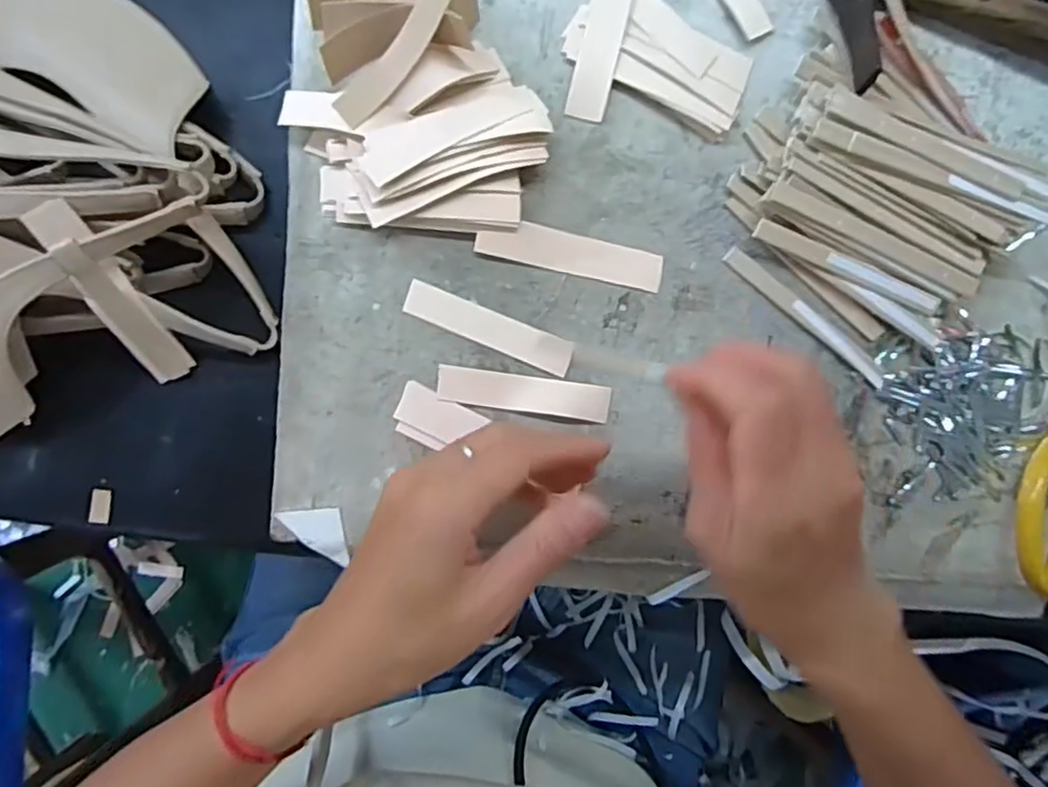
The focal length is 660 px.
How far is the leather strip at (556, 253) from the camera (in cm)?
32.3
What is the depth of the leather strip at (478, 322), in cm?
32.0
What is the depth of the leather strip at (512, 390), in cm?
32.1
